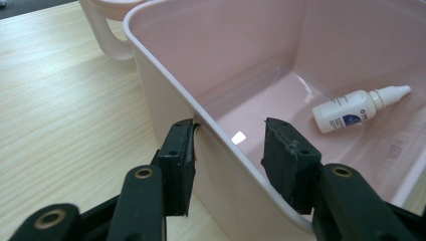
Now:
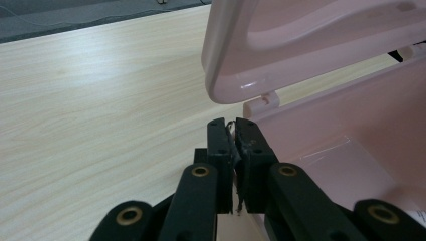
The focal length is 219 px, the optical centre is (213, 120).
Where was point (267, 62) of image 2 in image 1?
out of view
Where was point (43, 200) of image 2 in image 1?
[4, 159]
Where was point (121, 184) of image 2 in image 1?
[83, 134]
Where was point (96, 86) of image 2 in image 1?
[47, 60]
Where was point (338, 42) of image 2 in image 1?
out of view
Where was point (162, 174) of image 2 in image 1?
[123, 120]
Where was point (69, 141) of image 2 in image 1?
[25, 107]
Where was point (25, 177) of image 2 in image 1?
out of view
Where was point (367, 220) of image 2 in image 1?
on the gripper
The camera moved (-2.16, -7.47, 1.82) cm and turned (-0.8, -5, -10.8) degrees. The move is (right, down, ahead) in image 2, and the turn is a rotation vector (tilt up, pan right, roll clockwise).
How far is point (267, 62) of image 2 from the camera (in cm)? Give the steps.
Same point in image 1: out of view, so can't triangulate
Depth by eye: about 9.8 cm
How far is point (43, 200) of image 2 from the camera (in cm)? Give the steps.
Same point in image 1: (4, 159)
Lens distortion: small
Without the rotation = (4, 159) rotated by (0.8, 5, 10.8) degrees = (35, 118)
Shift in y = 118 - 200 = -82 px
Pixels from centre = 118 - 120 = -2 px
Depth = (focal length * move down - pixels from centre * move ahead) / shift = (219 * (-7.47) - (-2) * 1.82) / (-82) = (-1635.93 - (-3.64)) / (-82) = -1632.29 / (-82) = 19.9 cm
